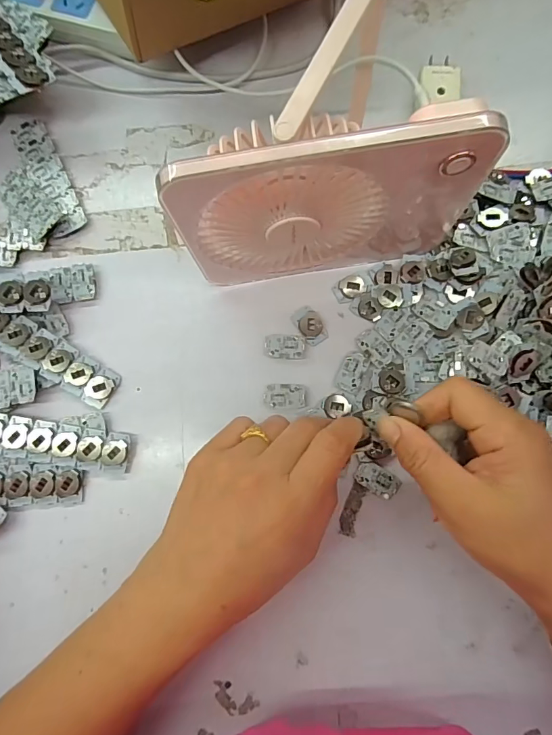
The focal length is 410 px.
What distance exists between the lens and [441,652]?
27.4cm

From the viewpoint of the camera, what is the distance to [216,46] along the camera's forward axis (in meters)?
0.353

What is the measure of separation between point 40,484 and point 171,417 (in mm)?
104

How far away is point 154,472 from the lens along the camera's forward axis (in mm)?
308

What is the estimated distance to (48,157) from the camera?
35.2 cm

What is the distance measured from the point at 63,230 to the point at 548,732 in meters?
0.497

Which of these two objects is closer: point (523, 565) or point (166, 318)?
point (523, 565)

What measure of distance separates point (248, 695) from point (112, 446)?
7.72 inches

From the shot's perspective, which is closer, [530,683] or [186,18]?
[530,683]

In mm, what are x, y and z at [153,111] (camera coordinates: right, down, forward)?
(-104, -219, 360)

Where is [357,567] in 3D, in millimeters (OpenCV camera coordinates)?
(57, 141, 287)

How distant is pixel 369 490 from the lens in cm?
29.3

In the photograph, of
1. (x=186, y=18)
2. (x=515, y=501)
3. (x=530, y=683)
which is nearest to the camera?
(x=515, y=501)

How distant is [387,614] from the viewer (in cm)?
28.1

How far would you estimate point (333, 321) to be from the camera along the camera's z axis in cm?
31.8

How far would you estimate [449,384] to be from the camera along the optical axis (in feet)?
0.731

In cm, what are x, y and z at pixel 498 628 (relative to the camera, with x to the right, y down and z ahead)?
(14.9, 17.5, 27.0)

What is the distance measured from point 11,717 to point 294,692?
16.7cm

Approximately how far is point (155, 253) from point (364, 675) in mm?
346

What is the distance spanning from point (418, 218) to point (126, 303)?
0.238m

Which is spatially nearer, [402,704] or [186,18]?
[402,704]

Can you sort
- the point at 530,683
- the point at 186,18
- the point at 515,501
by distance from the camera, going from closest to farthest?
the point at 515,501 < the point at 530,683 < the point at 186,18

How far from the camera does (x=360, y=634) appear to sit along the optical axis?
281 mm
